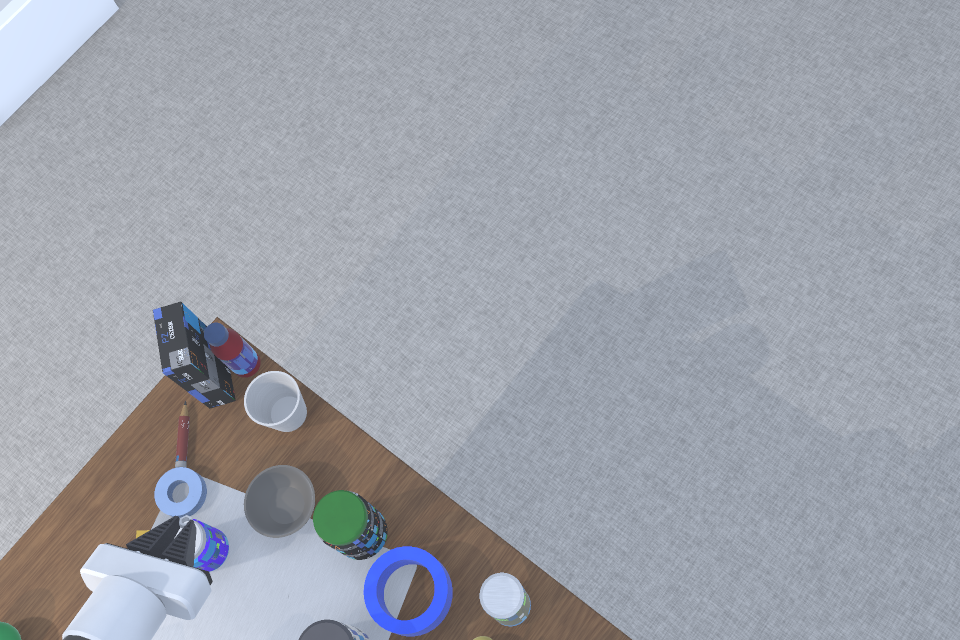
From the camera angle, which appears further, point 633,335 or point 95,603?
point 633,335

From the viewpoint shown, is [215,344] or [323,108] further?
[323,108]

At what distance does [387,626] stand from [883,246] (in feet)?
4.57

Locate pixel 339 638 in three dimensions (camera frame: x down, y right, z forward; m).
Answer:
(0.385, -0.170, 1.197)

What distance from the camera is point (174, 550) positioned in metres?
1.03

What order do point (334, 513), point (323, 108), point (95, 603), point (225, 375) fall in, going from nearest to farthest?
point (95, 603)
point (334, 513)
point (225, 375)
point (323, 108)

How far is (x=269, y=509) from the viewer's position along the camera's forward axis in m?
1.37

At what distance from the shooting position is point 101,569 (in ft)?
3.28

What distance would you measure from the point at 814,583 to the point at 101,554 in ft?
4.45

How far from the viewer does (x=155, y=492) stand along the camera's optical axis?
4.543 ft

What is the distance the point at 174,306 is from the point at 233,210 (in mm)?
1029

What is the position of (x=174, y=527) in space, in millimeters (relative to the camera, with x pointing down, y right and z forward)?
(222, -326, 1059)

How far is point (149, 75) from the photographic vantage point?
2.47 m

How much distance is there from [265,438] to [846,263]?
1305 millimetres

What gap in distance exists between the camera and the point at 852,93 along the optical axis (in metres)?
2.23

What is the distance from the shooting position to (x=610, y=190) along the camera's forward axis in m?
2.21

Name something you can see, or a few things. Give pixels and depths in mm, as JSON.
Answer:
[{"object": "marker", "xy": [182, 438], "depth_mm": 1414}]

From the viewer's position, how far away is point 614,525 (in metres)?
1.95
